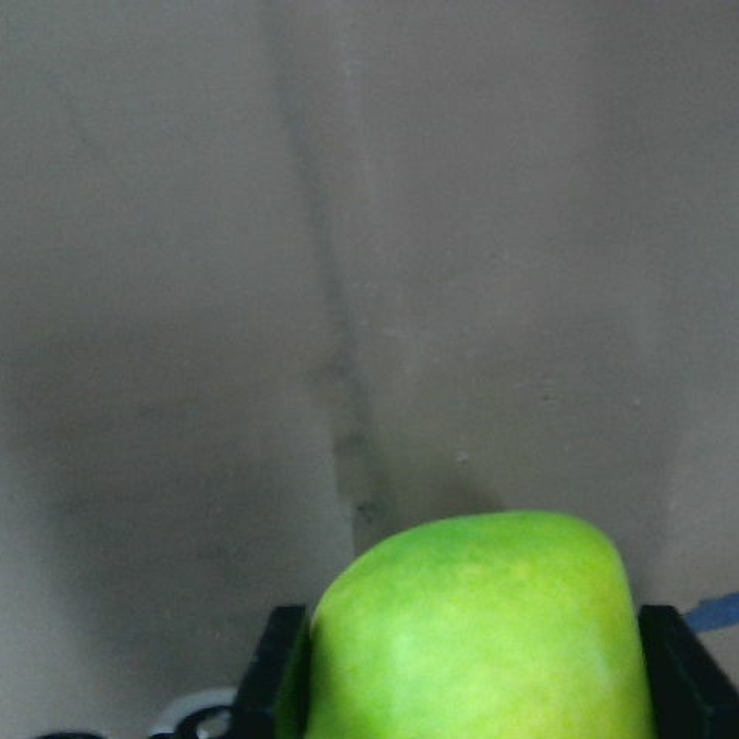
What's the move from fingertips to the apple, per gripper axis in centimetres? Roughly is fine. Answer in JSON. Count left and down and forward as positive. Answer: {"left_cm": 0, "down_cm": -1, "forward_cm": -3}
